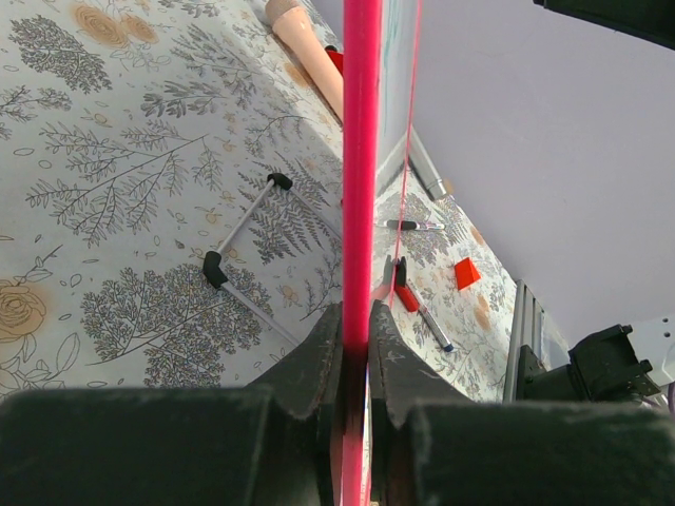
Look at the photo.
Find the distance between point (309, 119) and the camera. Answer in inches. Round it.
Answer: 21
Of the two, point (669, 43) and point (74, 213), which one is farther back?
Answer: point (74, 213)
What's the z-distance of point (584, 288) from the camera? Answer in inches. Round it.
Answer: 32
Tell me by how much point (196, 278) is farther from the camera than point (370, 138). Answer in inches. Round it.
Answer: 9
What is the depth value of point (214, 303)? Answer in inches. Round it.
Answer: 12
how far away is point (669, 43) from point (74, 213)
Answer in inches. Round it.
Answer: 13
